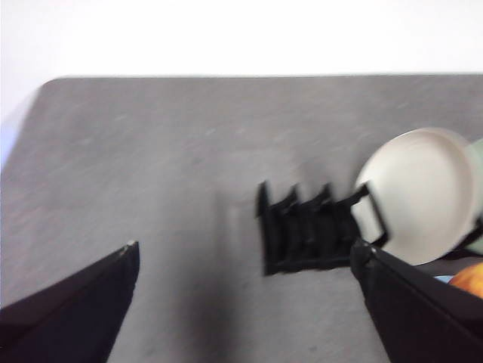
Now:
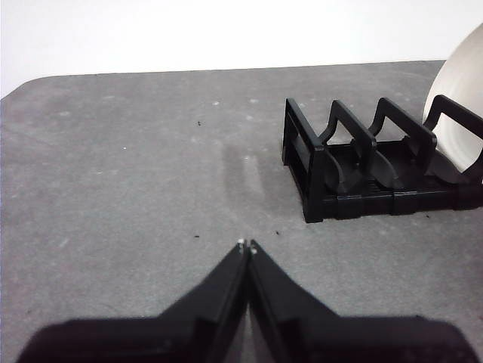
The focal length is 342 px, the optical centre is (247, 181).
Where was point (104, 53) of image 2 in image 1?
[109, 59]
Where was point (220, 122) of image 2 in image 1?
[212, 160]
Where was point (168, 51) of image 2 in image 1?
[168, 59]
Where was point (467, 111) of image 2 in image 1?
[377, 209]
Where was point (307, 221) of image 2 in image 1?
[266, 274]
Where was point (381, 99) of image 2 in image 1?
[326, 186]
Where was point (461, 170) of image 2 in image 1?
[367, 243]
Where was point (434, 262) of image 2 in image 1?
[331, 312]
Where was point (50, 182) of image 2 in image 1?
[94, 228]
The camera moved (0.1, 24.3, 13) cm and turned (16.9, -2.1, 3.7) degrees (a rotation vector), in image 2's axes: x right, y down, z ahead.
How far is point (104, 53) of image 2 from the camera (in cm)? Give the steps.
Match in image 1: (109, 59)
Lens distortion: small
Without the rotation = (109, 59) rotated by (-16.9, 2.1, -3.7) degrees = (126, 173)
Disparity in y = 173 - 53 = 120 px
Pixels from centre = 173 - 181 = -8 px
Depth = (focal length * move down - pixels from centre * move ahead) / disparity = (342 * 24.3 - (-8) * 13) / 120 = (8310.6 - (-104)) / 120 = 8414.6 / 120 = 70.1 cm
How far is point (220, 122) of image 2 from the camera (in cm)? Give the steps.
Match in image 1: (212, 160)
Lens distortion: small
Without the rotation = (212, 160) rotated by (-16.9, 2.1, -3.7) degrees = (226, 264)
Disparity in y = 264 - 122 = 142 px
Pixels from centre = 264 - 181 = 83 px
Depth = (focal length * move down - pixels from centre * move ahead) / disparity = (342 * 24.3 - 83 * 13) / 142 = (8310.6 - 1079) / 142 = 7231.6 / 142 = 50.9 cm
